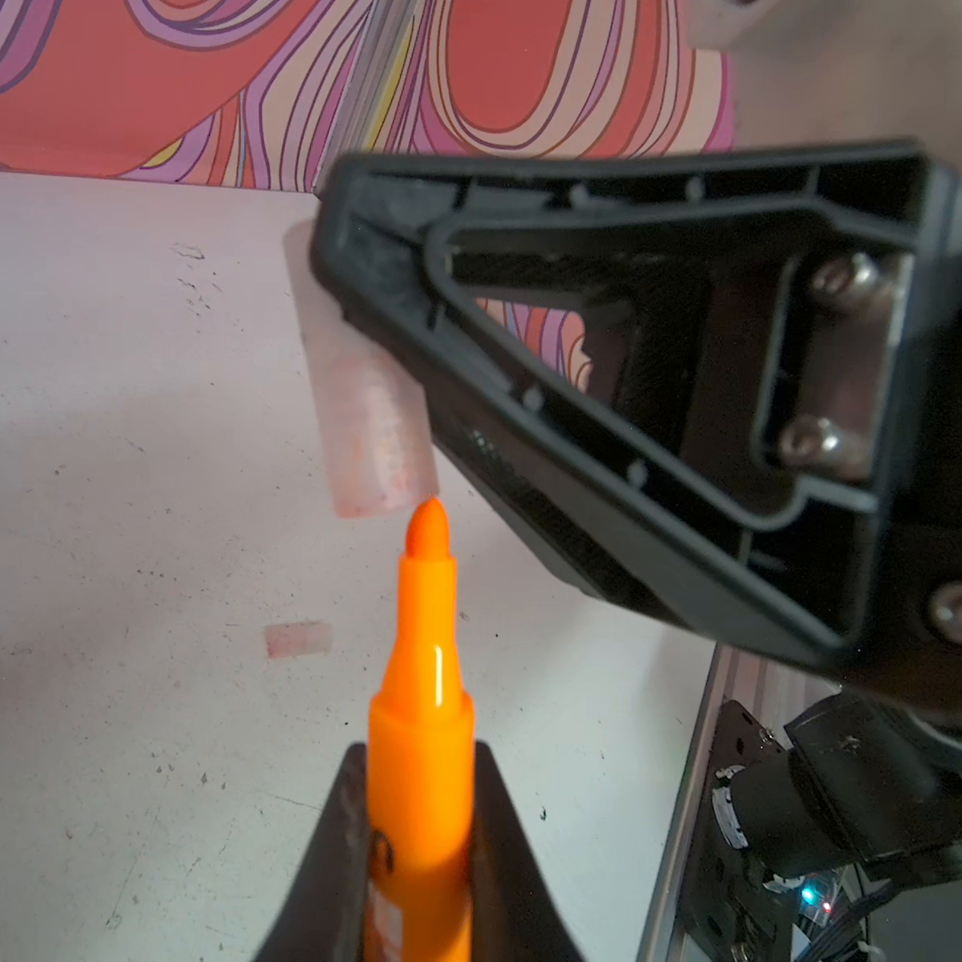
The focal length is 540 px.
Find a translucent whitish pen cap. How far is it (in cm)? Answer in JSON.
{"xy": [370, 402], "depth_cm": 7.1}
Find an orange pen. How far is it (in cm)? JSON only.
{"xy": [408, 759], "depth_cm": 7.2}
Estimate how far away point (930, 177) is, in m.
0.067
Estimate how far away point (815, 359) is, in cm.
7.2
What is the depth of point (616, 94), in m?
0.571
